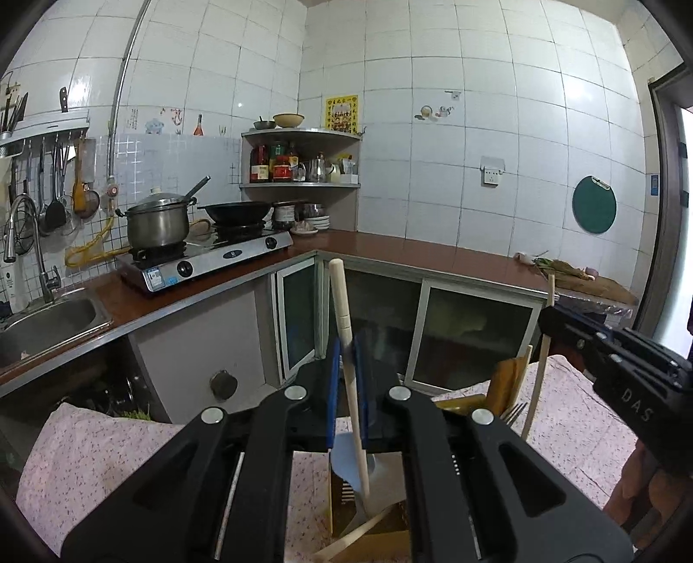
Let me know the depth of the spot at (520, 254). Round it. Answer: About 127 centimeters.
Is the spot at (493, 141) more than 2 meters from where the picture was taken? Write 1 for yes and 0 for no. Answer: 0
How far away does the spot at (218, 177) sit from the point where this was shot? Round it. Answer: About 130 centimeters.
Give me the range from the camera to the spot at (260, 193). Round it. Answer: About 155 centimeters.
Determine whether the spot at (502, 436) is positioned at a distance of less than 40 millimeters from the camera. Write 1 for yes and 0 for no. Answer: 0
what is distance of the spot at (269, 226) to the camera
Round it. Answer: About 153 centimeters.
